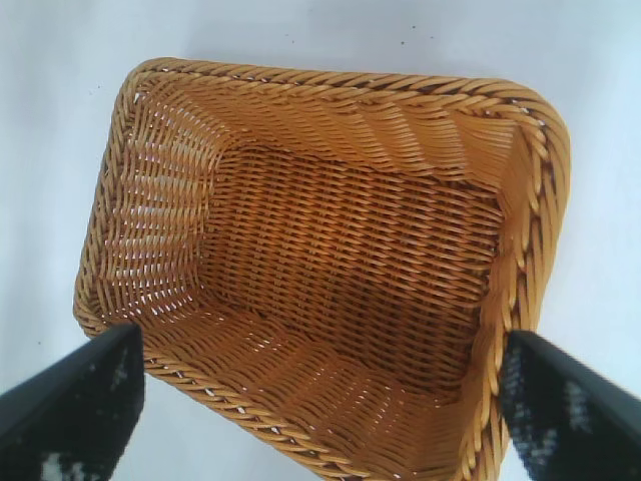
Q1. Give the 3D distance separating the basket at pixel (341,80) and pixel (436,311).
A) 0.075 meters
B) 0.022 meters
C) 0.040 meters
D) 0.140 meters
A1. D

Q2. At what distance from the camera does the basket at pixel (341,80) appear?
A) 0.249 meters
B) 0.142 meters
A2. A

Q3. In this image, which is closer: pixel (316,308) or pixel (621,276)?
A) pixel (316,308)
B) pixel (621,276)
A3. B

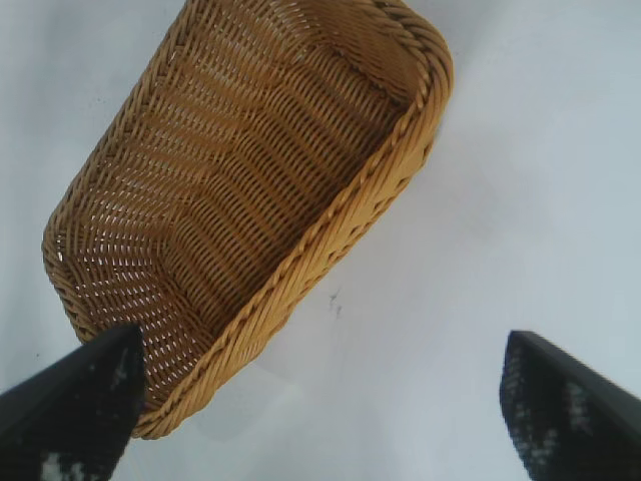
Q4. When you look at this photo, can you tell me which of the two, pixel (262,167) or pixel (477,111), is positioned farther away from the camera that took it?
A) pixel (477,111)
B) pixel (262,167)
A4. B

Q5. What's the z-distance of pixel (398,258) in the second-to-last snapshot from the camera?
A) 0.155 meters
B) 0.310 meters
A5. B

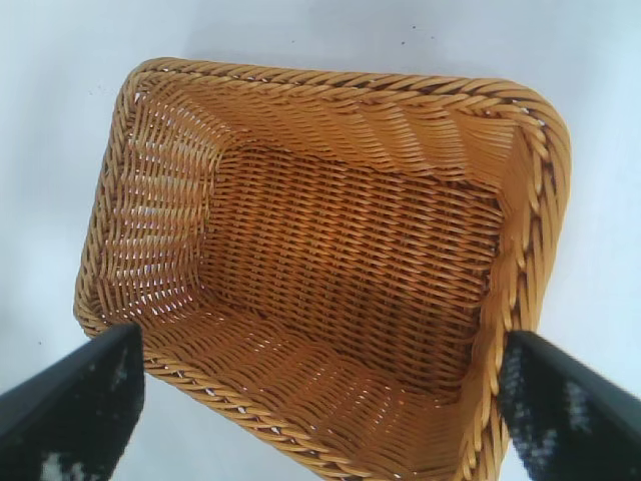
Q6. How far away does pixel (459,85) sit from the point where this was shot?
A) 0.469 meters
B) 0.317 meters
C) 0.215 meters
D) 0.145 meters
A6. C

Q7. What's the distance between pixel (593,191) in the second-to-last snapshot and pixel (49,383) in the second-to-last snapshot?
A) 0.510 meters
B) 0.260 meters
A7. B

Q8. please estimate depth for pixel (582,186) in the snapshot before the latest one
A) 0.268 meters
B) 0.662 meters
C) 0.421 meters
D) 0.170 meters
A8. A

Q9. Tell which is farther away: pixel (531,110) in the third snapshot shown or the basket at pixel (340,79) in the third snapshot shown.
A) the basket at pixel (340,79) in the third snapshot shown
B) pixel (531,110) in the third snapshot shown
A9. A

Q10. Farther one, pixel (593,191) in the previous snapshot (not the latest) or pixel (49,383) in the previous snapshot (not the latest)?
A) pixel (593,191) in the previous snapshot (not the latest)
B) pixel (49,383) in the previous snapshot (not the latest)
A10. A

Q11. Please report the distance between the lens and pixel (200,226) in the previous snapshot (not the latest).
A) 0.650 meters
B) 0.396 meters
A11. B

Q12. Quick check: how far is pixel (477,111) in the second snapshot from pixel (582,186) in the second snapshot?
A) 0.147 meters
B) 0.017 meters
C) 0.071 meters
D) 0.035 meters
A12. C

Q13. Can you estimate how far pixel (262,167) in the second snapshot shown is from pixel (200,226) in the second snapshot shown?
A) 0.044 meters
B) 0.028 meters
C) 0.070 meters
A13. C

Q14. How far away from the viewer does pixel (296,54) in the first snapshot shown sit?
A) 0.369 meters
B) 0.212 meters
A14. A

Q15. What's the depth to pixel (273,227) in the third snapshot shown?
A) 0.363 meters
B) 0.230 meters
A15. A

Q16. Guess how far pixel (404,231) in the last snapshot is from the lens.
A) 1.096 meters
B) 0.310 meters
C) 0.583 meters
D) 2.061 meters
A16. B

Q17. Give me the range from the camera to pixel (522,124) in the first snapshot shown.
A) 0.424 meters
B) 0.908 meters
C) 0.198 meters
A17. C

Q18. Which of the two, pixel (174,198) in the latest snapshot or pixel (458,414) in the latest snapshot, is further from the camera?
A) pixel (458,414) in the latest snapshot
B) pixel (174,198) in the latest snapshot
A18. B

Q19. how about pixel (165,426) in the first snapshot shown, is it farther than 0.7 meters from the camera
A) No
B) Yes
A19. A

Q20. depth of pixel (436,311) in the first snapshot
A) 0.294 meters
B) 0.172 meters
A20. A

